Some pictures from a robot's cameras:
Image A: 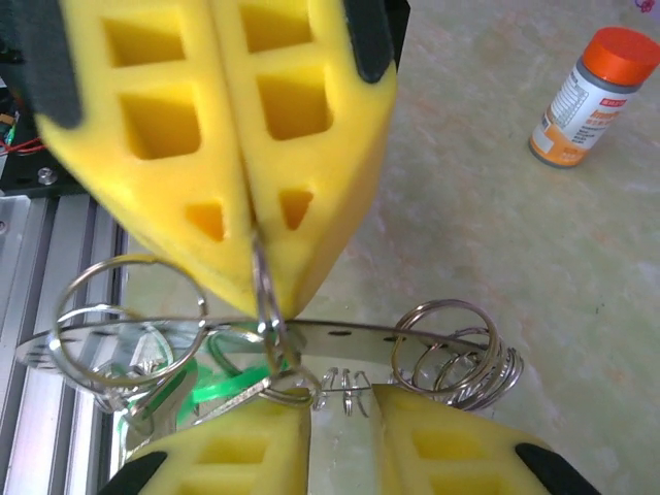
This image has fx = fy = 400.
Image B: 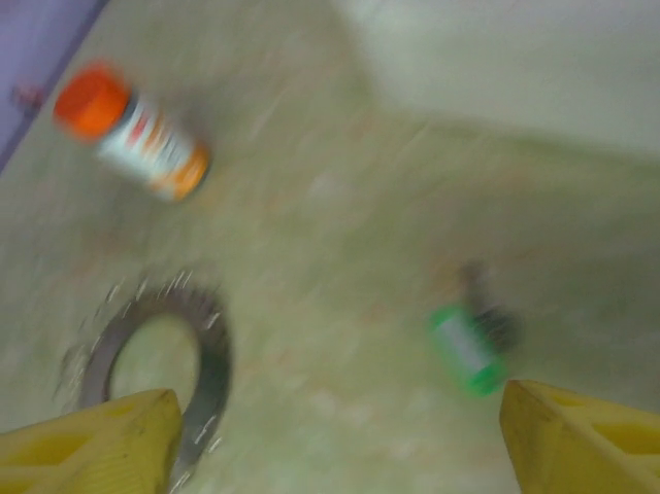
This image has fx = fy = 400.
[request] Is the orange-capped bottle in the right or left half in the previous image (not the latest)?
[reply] right
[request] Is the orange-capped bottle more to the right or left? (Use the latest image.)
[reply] left
